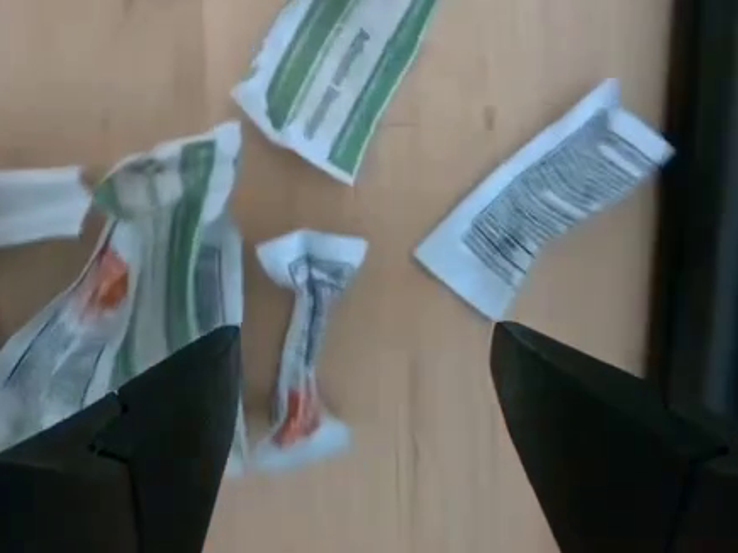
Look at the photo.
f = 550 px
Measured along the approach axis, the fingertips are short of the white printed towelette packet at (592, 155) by 3.8 centimetres.
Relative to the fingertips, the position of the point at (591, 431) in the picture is lower.
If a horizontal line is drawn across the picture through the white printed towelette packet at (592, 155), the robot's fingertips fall below it.
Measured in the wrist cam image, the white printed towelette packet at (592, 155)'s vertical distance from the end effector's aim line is 3.0 centimetres up.
